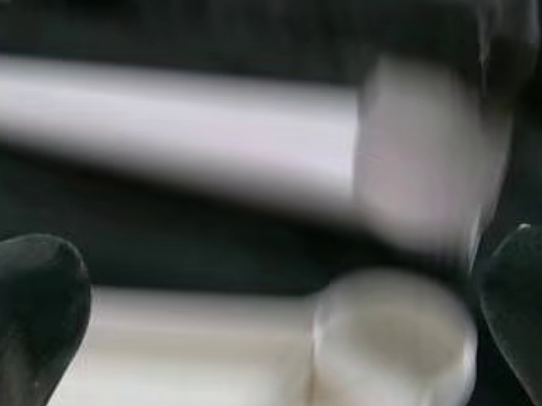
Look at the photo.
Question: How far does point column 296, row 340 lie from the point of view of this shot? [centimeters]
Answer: 27.2 centimeters

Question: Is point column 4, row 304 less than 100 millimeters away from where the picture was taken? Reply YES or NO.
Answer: YES

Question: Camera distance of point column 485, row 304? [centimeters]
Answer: 10.1 centimeters

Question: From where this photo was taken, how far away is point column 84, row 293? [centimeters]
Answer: 9.6 centimeters

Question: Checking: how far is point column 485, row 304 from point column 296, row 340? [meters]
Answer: 0.177 meters

